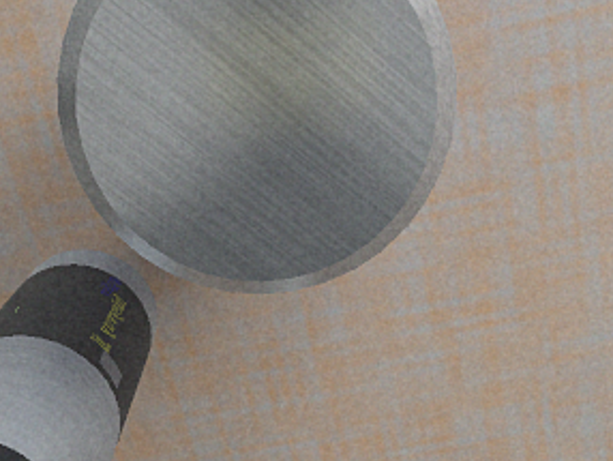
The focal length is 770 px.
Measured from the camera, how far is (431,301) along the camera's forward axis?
268 millimetres

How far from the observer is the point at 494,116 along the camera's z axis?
0.819ft

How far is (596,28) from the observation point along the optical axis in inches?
9.56

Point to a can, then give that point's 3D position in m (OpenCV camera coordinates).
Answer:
(256, 91), at (-0.008, -0.022, 0.123)

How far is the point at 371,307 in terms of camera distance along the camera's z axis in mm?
268

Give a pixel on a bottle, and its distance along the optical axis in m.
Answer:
[28, 404], 0.173 m
